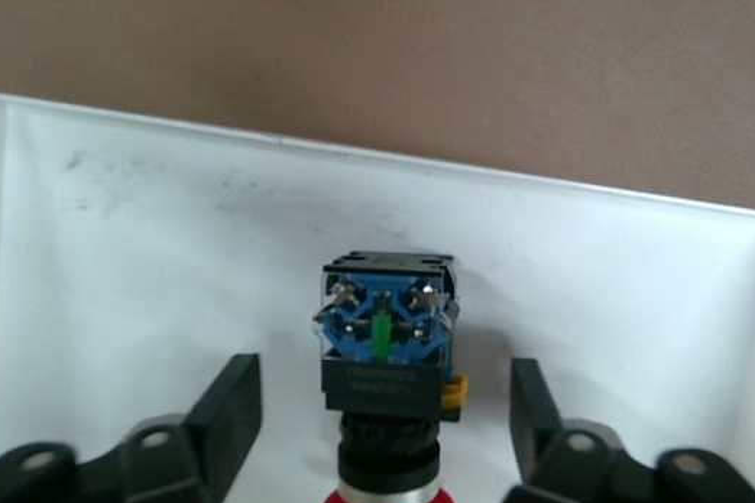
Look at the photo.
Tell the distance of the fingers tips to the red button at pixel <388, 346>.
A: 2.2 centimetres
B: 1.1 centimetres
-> A
